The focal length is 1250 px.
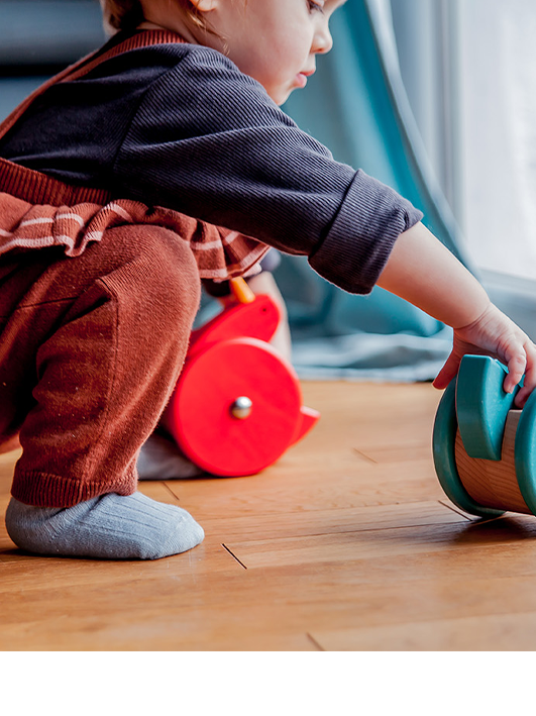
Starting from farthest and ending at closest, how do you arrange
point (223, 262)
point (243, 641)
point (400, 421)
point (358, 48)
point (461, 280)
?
point (358, 48), point (400, 421), point (223, 262), point (461, 280), point (243, 641)

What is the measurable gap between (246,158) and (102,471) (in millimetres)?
197

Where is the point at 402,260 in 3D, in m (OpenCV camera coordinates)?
(0.07, -0.05, 0.68)

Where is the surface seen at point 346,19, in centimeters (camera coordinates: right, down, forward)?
(9, -38, 139)

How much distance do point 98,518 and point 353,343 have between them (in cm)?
68

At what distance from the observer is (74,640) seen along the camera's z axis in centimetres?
58

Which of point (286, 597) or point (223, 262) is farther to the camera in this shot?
point (223, 262)

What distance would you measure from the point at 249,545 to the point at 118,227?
200mm

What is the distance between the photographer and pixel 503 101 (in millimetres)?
1528

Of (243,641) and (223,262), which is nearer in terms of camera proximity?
(243,641)

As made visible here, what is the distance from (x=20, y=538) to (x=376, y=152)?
2.57ft

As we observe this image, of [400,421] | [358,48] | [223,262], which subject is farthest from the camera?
[358,48]

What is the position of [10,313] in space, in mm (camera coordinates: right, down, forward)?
(-152, -26, 731)

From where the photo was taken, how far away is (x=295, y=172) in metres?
0.68

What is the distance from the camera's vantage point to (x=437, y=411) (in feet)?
2.42

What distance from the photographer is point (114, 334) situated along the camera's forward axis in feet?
2.31

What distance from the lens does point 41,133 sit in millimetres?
741

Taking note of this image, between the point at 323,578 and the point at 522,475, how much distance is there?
12cm

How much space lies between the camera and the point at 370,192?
2.23 ft

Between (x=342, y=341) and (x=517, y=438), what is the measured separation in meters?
0.69

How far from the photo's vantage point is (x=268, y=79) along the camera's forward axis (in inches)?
30.7

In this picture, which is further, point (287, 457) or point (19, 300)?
point (287, 457)

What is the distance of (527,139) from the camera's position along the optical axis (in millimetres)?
1499
